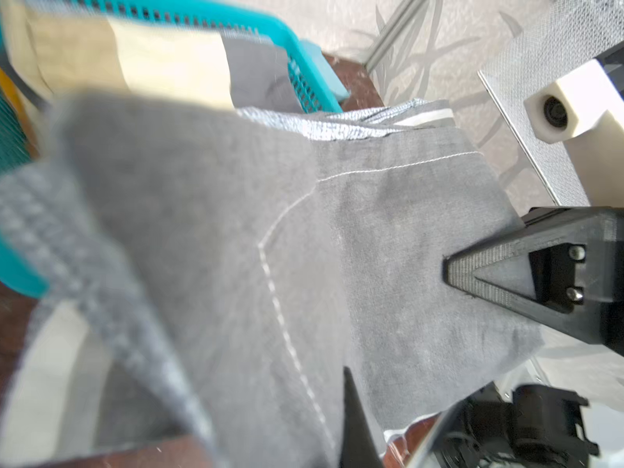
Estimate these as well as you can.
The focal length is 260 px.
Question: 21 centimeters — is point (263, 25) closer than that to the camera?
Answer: no

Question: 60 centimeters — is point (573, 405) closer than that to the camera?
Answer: yes

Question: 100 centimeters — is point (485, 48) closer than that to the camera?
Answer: yes

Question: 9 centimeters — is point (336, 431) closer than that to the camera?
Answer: yes

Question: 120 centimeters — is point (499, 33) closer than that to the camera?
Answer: yes

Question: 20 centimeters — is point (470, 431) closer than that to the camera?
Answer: no

